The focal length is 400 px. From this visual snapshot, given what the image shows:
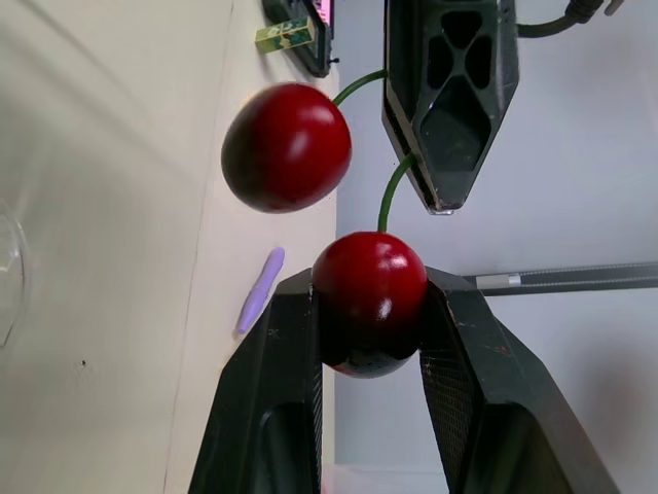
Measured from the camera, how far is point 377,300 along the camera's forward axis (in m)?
0.079

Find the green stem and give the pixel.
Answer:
(394,187)

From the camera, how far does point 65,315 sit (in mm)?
219

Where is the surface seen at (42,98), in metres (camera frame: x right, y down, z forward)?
(-0.158, -0.082, 0.220)

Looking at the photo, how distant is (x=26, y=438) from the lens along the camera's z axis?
0.193 meters

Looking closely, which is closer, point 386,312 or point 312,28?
point 386,312

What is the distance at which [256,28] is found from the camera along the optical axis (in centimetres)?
49.2

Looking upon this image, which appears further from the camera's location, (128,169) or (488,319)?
(128,169)

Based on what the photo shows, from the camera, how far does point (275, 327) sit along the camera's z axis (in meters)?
0.071

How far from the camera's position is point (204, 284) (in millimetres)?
342

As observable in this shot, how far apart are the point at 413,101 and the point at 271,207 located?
4.0 cm

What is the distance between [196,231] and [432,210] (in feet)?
0.923

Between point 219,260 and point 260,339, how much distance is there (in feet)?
1.023

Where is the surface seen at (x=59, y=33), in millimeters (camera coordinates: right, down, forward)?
(-157, -124, 234)

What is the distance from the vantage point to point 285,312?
0.076 metres

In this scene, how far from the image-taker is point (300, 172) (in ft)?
0.294

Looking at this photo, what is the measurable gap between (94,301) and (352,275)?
21.4 cm

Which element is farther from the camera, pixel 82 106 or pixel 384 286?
pixel 82 106
